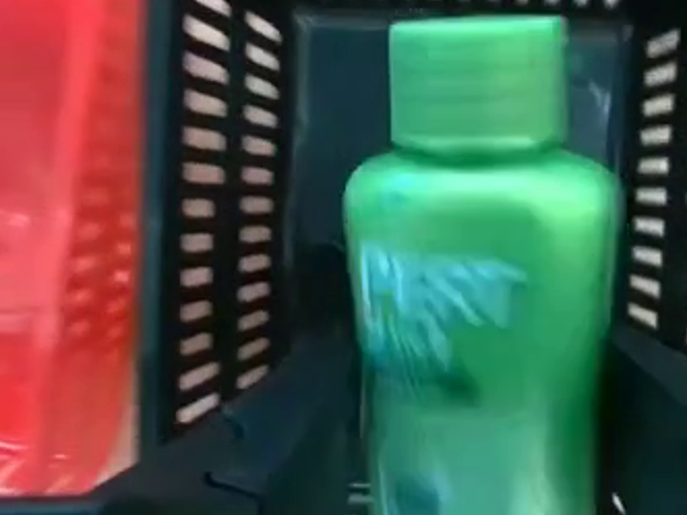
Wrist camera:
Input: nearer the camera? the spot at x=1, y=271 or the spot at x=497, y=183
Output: I'd say the spot at x=497, y=183.
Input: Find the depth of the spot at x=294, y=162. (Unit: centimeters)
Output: The spot at x=294, y=162 sits about 18.0 centimeters away.
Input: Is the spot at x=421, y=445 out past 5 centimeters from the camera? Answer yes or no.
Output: Yes
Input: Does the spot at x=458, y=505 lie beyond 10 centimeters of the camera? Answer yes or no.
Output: No
